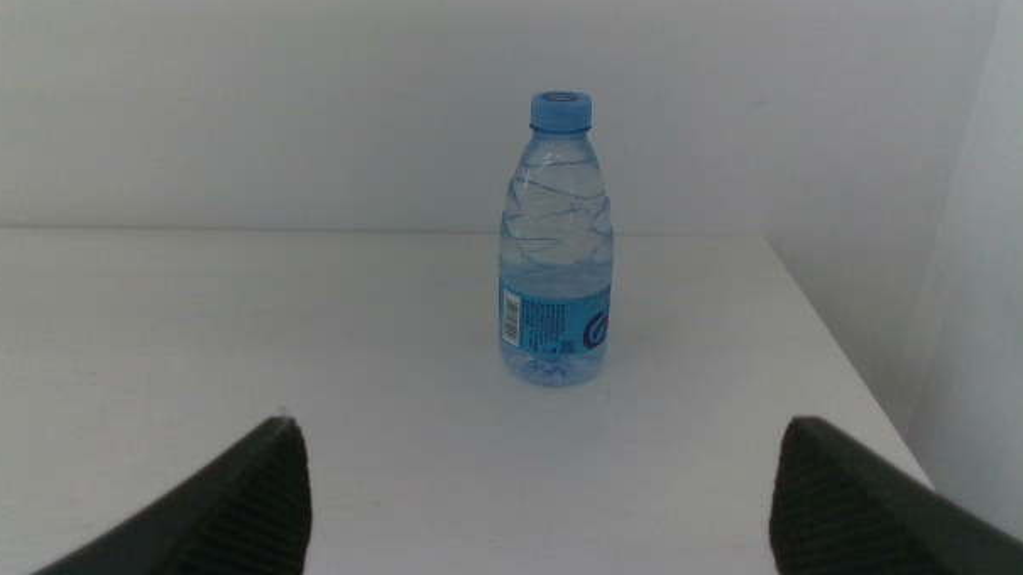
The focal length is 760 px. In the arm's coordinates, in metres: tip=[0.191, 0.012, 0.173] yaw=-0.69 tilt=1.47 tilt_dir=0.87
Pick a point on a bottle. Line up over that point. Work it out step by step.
Bottle: pixel (557, 235)
Spot straight below the gripper: below the picture
Offset right in the picture ~ 0.026 m
Offset up in the picture ~ 0.281 m
Picture right, in the arm's axes = (cos(yaw), sin(yaw)) = (cos(-0.69), sin(-0.69)) = (0.771, -0.637)
Picture up, in the arm's axes = (-sin(yaw), cos(yaw)) = (0.637, 0.771)
Move = offset right * picture right + offset up * picture up = 0.026 * (0.771, -0.637) + 0.281 * (0.637, 0.771) = (0.199, 0.200) m
New position = tip + move = (0.191, 0.012) + (0.199, 0.200) = (0.390, 0.212) m
Distance to move = sqrt(0.199**2 + 0.200**2) = 0.282 m
Lined up to begin with (within 0.02 m)? 0.282 >= 0.02, so no
